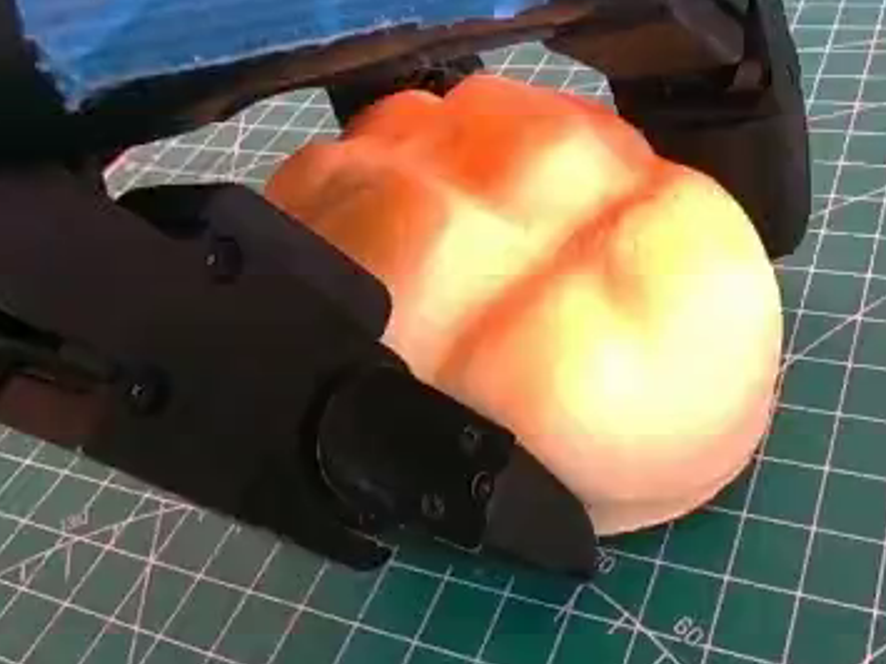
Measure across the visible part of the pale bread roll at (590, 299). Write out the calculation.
Physical size ~ 7.1 cm
Endpoints: (373, 108), (758, 448)
Apparent size = sqrt((758 - 373)**2 + (448 - 108)**2) = 514 px
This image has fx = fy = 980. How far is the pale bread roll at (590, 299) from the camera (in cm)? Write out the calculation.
Depth = focal length * physical size / apparent size = 980 * 7.1 / 514 = 13.5 cm
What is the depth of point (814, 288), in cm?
16.7
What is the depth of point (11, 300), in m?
0.068
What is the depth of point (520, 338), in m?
0.121
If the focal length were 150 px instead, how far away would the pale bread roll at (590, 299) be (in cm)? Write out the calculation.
Depth = focal length * physical size / apparent size = 150 * 7.1 / 514 = 2.1 cm
